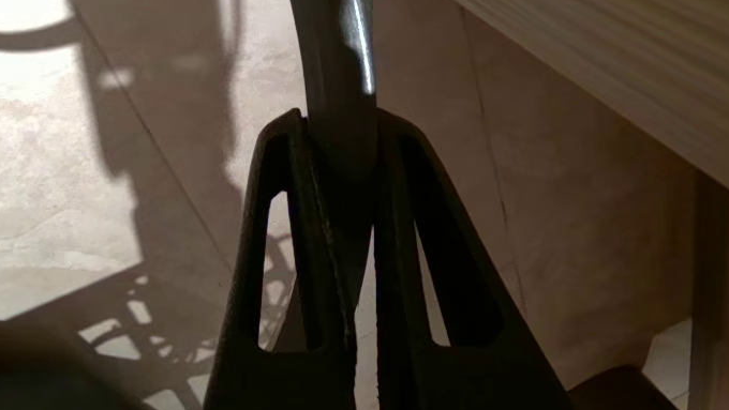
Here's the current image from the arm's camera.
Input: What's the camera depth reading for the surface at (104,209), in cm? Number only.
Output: 62
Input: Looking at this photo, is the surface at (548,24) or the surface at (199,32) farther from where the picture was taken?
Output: surface at (199,32)
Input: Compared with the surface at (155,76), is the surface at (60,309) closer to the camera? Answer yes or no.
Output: no
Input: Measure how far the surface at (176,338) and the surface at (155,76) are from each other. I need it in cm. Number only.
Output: 31
